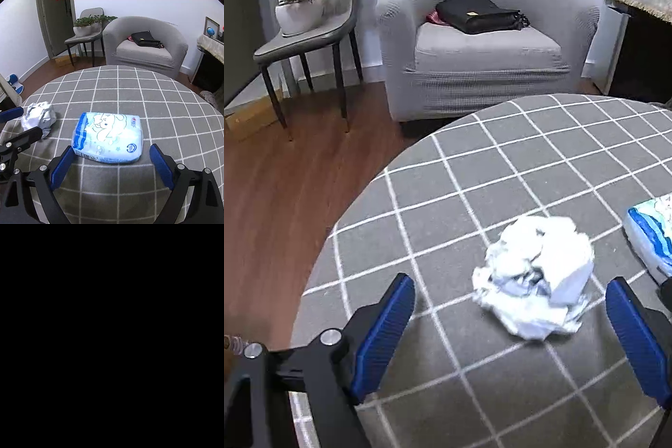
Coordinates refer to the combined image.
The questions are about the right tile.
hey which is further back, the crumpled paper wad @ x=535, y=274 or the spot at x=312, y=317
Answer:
the spot at x=312, y=317
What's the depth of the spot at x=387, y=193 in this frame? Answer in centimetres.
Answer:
around 18.4 centimetres
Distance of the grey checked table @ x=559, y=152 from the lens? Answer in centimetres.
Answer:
around 20.2 centimetres
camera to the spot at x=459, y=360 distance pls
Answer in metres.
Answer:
around 0.121 metres
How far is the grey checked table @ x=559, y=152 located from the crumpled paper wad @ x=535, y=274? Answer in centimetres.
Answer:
around 12.7 centimetres
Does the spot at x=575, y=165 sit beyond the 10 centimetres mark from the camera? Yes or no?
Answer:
yes
